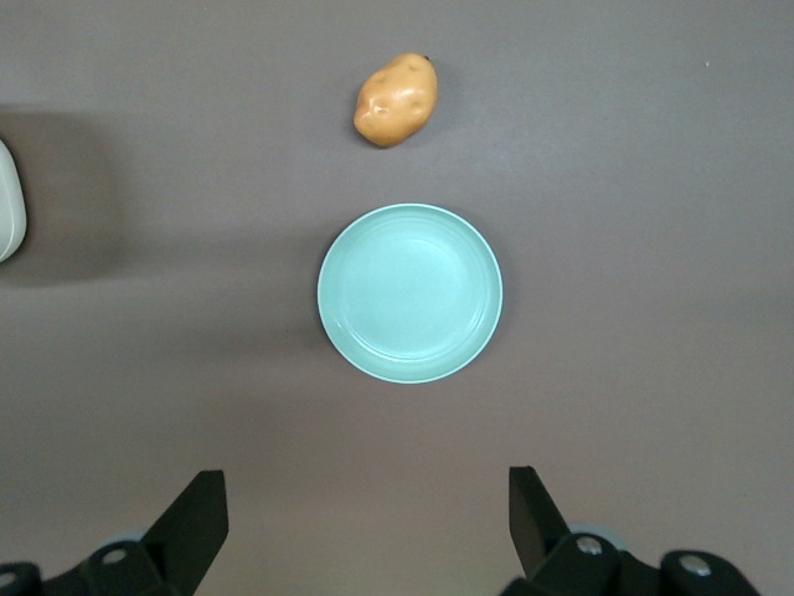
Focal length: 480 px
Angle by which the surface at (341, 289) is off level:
11 deg
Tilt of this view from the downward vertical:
13 deg
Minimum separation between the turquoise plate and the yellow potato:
0.06 metres
